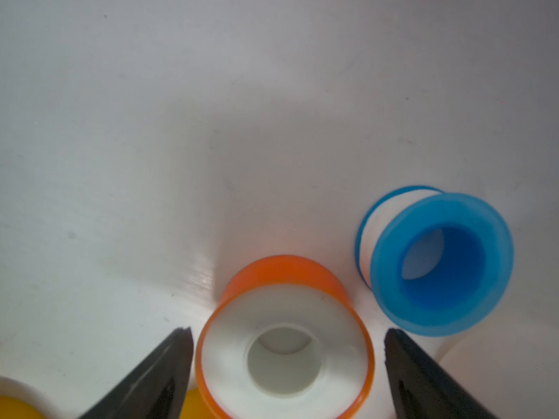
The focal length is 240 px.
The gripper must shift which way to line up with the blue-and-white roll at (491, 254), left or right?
right
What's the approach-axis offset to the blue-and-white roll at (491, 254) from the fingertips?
1.1cm
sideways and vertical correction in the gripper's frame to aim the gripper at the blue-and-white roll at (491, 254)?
7.8cm to the right and 3.3cm up
